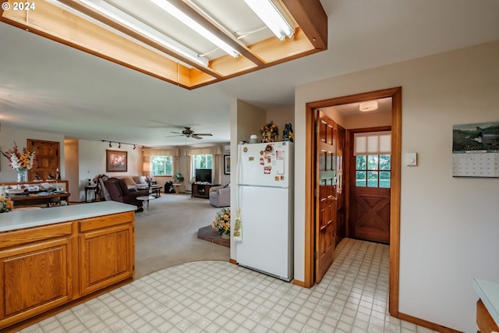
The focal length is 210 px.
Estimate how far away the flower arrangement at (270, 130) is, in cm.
278.1
